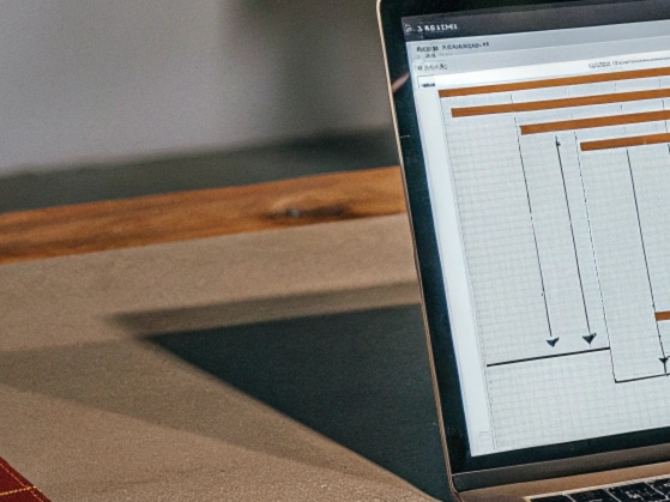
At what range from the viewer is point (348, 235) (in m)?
1.34

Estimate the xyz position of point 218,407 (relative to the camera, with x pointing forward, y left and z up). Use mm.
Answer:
(1039, 67, -91)

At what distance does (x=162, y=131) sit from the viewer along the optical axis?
3221mm

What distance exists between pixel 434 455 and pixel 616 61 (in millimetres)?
236

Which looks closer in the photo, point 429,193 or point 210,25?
point 429,193

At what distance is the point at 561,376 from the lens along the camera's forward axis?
0.93m

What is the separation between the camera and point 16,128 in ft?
10.2

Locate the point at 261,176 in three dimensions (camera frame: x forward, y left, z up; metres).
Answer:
(3.18, 0.13, 0.13)

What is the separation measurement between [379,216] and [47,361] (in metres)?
0.36

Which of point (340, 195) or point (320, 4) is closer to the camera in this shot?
point (340, 195)

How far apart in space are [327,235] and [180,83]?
6.28 ft

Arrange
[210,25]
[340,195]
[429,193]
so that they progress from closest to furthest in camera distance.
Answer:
[429,193] < [340,195] < [210,25]

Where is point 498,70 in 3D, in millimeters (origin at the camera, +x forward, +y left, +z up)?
(958, -86, 96)

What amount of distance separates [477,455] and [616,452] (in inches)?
3.0

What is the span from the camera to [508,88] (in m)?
0.96

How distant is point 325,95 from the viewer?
3331 mm

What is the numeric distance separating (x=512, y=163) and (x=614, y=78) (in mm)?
79

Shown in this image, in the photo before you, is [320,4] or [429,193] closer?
[429,193]

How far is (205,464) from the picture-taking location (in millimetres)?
968

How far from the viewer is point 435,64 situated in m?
0.95

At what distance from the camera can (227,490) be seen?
36.9 inches

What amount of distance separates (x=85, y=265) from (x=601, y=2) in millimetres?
449

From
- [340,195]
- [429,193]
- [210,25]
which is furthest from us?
[210,25]
